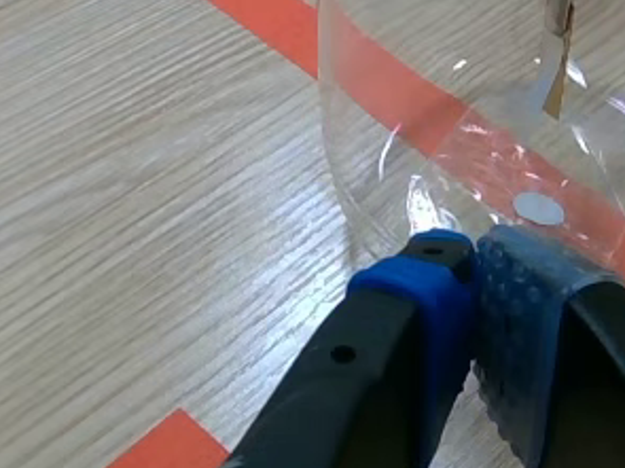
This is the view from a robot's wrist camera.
Depth to the point at (49, 382), please. Measure in inches. Round it.
7 inches
Estimate how far from the lens the point at (261, 77) is. Measure in inches. Round it.
9 inches
Order the point at (265, 460) and the point at (96, 452) by distance to the camera: which is closest?
the point at (265, 460)
Could you estimate how far the point at (501, 280) is from the camera? Measure in inches. Round it.
4 inches
